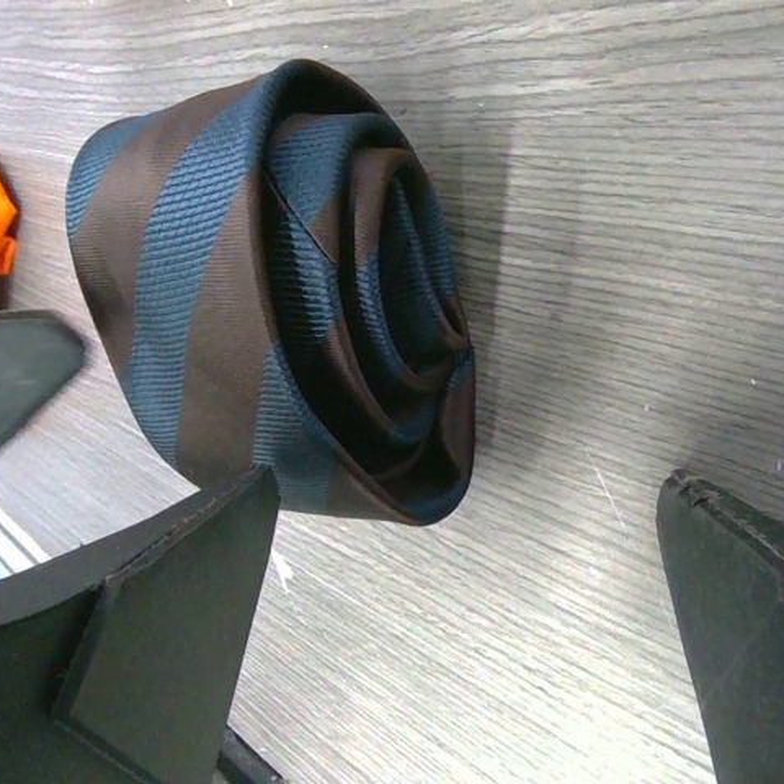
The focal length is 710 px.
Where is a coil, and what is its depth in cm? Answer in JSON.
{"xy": [283, 278], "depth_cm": 13.1}
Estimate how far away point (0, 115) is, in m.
0.344
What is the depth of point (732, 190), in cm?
13.1
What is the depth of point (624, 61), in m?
0.139
